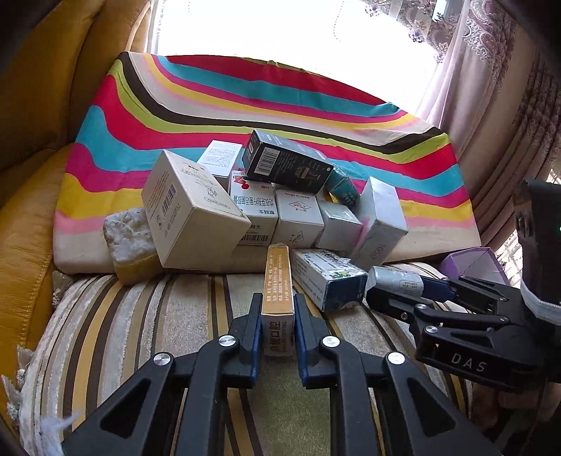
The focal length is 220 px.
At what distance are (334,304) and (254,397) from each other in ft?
0.258

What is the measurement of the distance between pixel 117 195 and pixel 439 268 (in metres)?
0.483

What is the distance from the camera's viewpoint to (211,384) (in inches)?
2.16

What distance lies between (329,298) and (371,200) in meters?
0.108

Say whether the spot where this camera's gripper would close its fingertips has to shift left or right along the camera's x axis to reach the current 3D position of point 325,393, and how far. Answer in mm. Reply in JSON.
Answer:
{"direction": "right", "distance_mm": 26}

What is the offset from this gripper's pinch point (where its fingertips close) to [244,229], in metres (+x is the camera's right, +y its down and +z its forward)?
(-0.022, -0.044, 0.020)

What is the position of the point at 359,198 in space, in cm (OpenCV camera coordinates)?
(9.1, -4.9, 22.3)

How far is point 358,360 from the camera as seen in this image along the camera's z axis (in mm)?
65

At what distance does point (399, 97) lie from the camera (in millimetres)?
609

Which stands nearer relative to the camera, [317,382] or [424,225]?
[317,382]

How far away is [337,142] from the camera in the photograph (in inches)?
17.98

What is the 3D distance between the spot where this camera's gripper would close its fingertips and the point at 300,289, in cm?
3.8

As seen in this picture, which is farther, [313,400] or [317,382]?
[313,400]

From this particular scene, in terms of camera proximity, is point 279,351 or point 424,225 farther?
point 424,225

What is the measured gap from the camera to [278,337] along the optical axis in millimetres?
97

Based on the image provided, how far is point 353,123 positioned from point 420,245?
0.507 m

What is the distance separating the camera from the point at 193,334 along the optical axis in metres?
0.109

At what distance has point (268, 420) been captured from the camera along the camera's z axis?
0.078 meters

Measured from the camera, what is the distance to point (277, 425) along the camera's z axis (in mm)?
76

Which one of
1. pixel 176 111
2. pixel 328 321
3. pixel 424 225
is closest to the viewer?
pixel 328 321

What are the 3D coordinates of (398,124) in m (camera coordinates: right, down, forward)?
(0.407, -0.397, 0.564)

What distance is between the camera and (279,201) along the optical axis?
0.189 meters

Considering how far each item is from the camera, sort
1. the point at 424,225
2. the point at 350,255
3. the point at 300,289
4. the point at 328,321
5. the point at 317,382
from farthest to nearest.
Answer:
the point at 424,225 > the point at 350,255 > the point at 300,289 > the point at 328,321 > the point at 317,382

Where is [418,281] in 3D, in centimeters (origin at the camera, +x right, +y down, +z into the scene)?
(11.2, 3.0, 14.4)

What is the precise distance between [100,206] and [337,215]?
0.845ft

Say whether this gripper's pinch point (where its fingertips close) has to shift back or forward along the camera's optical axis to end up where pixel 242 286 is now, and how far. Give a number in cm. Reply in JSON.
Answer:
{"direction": "forward", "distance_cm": 3.6}

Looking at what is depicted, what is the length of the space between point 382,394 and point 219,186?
0.175 meters
